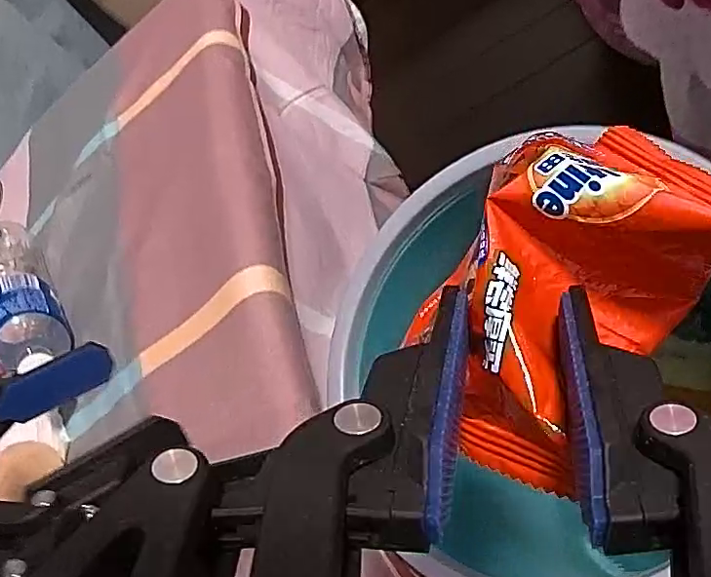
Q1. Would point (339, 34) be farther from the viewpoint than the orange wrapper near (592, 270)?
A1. yep

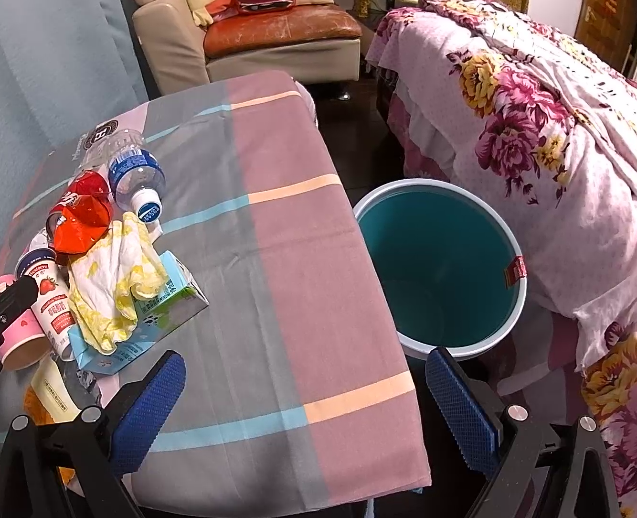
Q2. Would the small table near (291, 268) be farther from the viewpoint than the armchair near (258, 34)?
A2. nope

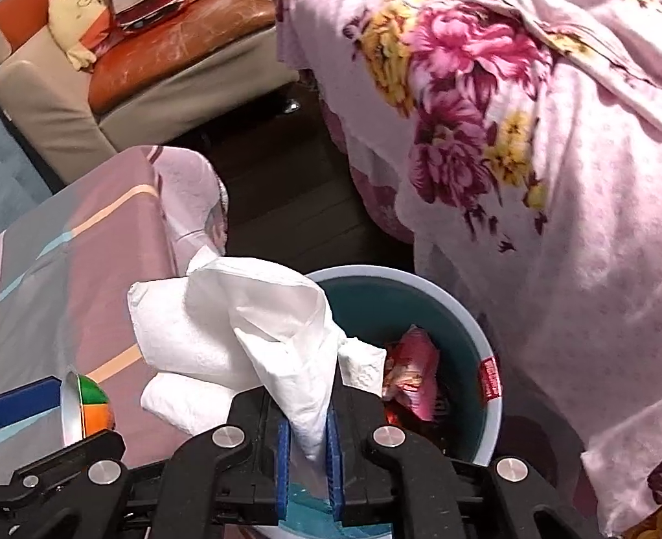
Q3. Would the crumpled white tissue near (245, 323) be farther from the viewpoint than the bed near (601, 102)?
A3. nope

